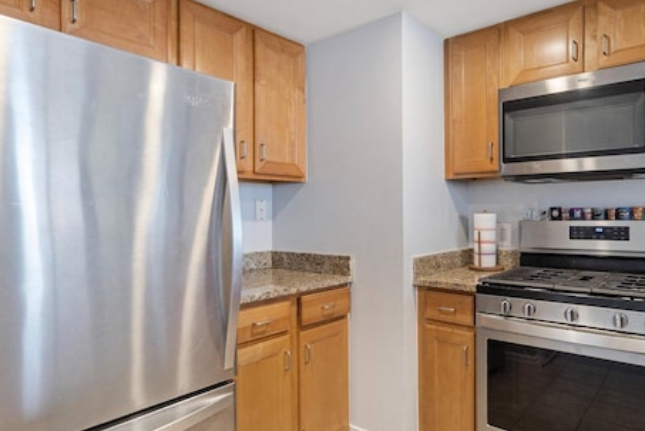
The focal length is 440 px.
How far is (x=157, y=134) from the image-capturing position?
4.35 feet

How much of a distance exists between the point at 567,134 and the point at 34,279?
2050mm

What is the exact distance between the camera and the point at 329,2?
2.05 meters

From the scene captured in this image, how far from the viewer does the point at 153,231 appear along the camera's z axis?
1.31 m

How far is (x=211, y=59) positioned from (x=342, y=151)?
30.0 inches

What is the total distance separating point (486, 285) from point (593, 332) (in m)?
0.45

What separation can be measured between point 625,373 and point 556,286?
1.29 feet

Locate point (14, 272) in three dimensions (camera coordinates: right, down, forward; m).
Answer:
(-0.70, 0.13, 1.10)

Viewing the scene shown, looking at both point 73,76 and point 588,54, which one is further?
point 588,54

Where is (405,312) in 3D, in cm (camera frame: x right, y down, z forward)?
(41, 47, 208)

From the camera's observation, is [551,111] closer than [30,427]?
No

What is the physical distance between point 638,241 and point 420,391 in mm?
1277

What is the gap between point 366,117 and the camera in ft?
7.34

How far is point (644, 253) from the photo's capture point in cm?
188

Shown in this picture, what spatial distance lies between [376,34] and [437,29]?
0.34 m

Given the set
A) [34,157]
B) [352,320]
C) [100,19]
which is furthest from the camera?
[352,320]

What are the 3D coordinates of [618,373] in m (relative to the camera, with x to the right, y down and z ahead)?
(1.09, 0.58, 1.47)

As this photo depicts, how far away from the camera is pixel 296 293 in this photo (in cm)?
202

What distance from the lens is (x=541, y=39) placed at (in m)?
2.02

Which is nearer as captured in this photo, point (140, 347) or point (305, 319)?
point (140, 347)

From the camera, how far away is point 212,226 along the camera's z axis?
1450mm

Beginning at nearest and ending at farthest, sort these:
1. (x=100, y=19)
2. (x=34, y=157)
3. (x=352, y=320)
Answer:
(x=34, y=157), (x=100, y=19), (x=352, y=320)

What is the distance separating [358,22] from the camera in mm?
2233
